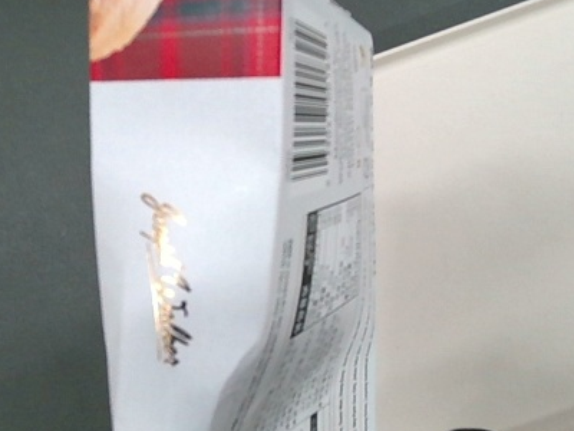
What's the z-distance of pixel (306, 255) from the camera?
Answer:
11.4 cm
Find a carton and give the pixel. Not visible? Then just say null.
Answer:
(215, 236)
